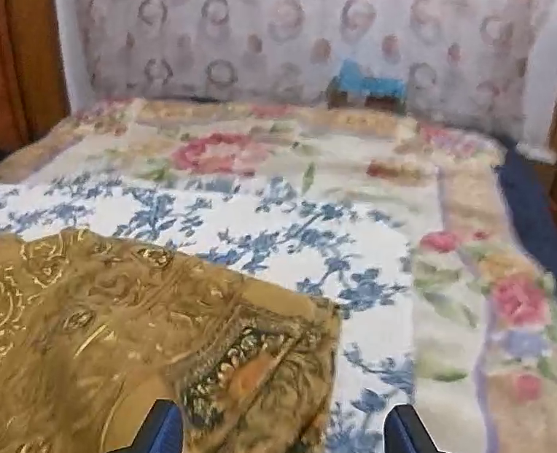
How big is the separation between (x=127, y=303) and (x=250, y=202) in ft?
0.582

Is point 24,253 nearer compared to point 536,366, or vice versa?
point 24,253

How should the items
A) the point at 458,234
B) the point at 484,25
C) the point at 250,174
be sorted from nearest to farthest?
1. the point at 458,234
2. the point at 250,174
3. the point at 484,25

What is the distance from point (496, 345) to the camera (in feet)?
1.952

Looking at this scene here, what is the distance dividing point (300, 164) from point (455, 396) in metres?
0.727

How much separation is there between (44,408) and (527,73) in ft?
7.000

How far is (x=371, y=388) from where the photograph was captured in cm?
22.5

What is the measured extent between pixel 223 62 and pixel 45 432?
2.075 m

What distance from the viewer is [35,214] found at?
0.388 meters

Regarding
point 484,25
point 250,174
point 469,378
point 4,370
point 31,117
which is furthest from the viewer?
point 484,25

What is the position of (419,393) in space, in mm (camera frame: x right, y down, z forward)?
(180, 208, 522)

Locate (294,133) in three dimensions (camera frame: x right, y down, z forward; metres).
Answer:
(0.046, -0.268, 1.271)

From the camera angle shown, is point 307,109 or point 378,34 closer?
point 307,109

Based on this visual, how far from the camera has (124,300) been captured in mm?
233

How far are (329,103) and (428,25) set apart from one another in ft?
1.878

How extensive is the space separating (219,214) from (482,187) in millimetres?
880

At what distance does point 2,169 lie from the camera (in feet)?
3.245

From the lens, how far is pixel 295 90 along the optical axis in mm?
2063

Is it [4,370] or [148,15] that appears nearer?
[4,370]

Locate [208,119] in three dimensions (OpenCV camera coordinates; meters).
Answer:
(-0.218, -0.339, 1.372)

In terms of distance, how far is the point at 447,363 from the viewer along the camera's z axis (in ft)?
1.855

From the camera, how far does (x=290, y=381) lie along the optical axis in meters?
0.210

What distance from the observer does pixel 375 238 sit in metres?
0.341
